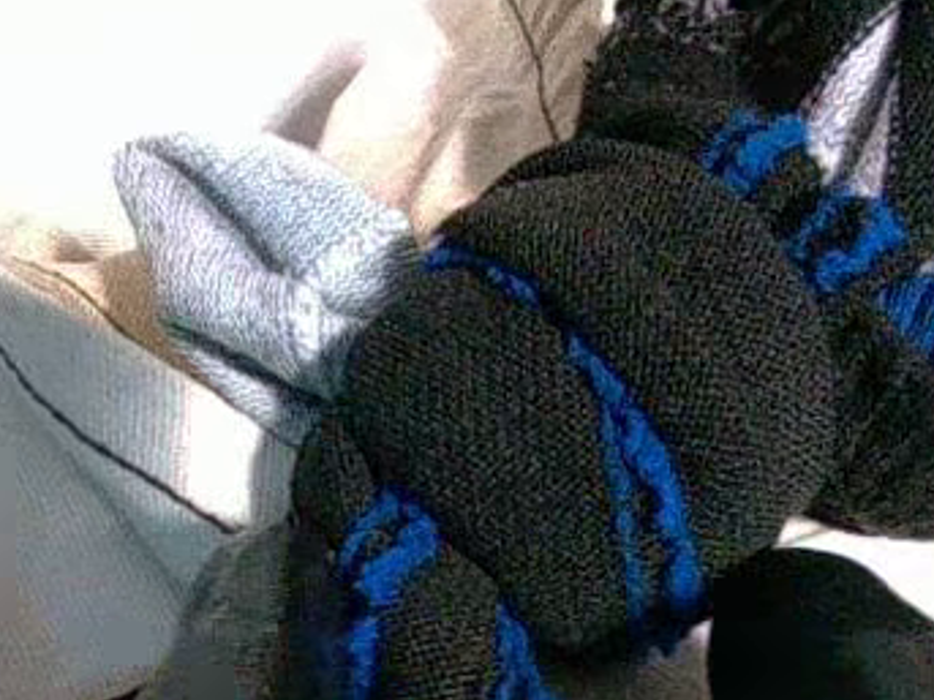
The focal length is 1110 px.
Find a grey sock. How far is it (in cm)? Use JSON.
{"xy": [249, 243], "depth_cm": 11.0}
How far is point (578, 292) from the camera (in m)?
0.085
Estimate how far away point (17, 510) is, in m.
0.110
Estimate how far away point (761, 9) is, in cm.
9.3
